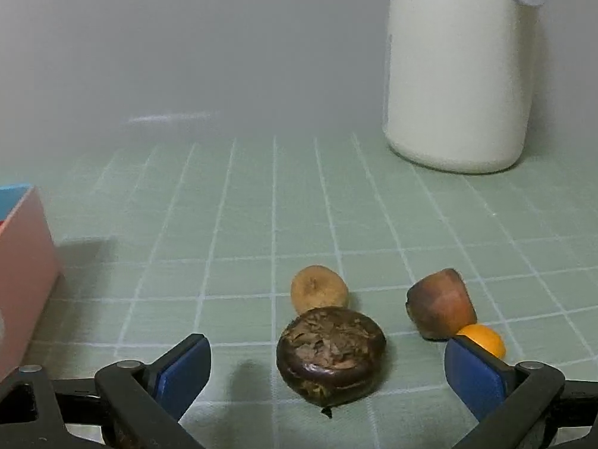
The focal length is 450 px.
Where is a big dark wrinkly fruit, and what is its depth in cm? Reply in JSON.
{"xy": [330, 355], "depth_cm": 15.7}
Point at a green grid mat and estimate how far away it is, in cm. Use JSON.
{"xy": [567, 252], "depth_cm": 25.2}
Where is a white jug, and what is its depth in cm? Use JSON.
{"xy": [460, 20], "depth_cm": 28.3}
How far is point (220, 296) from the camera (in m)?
0.222
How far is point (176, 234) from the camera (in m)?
0.272
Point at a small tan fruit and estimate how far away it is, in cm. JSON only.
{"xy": [318, 289], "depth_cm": 19.2}
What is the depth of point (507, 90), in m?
0.310
